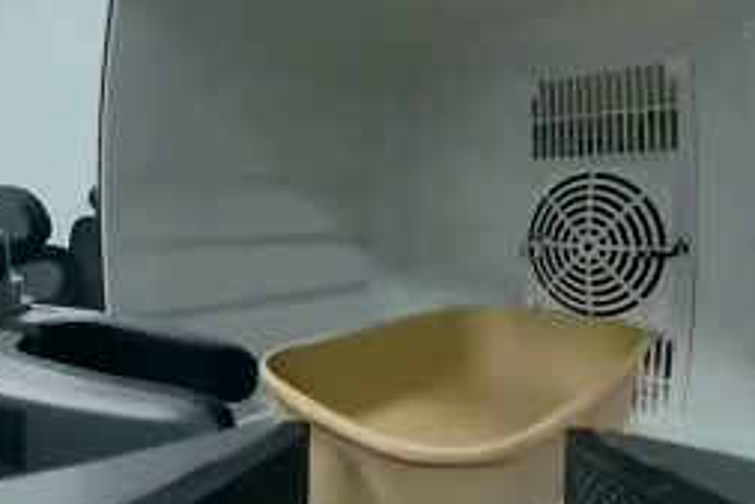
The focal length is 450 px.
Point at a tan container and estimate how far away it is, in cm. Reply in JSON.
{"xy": [470, 484], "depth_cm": 11.1}
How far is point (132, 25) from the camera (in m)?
0.219
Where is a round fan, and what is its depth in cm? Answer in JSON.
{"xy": [595, 240], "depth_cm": 24.2}
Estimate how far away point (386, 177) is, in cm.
35.6
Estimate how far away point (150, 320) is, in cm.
23.4
